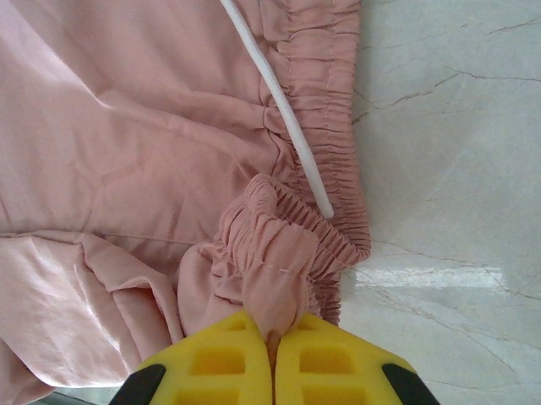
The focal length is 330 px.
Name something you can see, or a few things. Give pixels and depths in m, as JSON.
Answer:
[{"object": "gathered elastic waistband", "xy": [338, 160], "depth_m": 0.167}, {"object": "white drawstring", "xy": [283, 110], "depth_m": 0.166}]

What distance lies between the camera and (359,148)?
16.5 cm

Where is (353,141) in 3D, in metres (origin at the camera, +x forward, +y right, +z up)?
(0.163, 0.043, 0.031)

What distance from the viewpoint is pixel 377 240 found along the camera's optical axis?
174 mm

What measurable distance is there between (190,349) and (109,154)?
0.19 meters

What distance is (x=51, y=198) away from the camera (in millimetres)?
250

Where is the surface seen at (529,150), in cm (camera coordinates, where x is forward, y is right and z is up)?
(13.6, 10.9, 2.2)

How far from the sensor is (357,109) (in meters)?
0.16

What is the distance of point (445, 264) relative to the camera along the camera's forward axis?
0.534 ft

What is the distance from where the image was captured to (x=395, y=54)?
0.481ft

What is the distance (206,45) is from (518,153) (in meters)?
0.16

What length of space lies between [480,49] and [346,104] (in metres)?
0.06

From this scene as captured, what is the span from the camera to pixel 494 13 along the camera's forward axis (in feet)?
0.42

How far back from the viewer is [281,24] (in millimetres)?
164

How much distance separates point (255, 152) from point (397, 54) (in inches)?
3.23

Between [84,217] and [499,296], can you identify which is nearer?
[499,296]

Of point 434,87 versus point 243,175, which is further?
point 243,175

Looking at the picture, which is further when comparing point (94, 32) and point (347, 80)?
point (94, 32)
